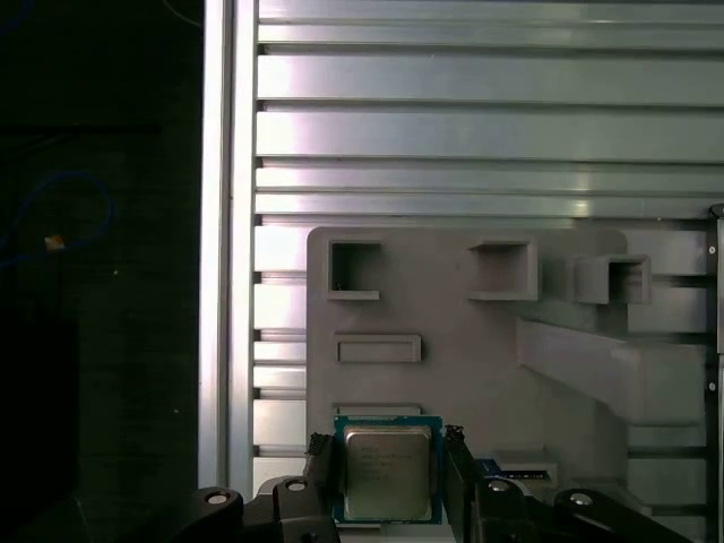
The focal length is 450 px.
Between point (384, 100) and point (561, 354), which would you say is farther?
point (384, 100)

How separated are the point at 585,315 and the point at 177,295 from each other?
1059mm

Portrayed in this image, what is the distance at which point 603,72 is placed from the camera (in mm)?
311

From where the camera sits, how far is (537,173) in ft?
1.020

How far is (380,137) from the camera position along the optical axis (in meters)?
0.311

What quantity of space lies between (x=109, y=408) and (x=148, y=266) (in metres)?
0.382

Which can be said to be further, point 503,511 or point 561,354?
point 561,354

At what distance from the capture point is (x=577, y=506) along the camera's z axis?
0.337 ft

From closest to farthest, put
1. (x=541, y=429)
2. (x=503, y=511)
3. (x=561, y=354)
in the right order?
1. (x=503, y=511)
2. (x=561, y=354)
3. (x=541, y=429)

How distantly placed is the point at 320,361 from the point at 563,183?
208mm

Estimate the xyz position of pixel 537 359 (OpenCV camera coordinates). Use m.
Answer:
(0.107, 0.050, 0.272)

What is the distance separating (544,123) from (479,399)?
197 millimetres

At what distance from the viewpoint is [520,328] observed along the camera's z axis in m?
0.299

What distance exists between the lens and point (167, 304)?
1.153 metres

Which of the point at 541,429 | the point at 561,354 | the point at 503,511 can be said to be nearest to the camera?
the point at 503,511

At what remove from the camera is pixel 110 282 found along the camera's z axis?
115.2 cm

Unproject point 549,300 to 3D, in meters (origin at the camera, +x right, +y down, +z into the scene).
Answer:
(0.127, 0.016, 0.303)

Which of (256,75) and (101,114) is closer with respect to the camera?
(256,75)

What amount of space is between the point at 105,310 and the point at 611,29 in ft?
3.990

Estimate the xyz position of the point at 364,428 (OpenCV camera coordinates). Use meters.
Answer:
(0.001, 0.050, 0.146)

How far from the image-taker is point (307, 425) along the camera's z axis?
0.301 metres

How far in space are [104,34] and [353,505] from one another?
1.410 meters

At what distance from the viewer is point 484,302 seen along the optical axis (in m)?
0.302
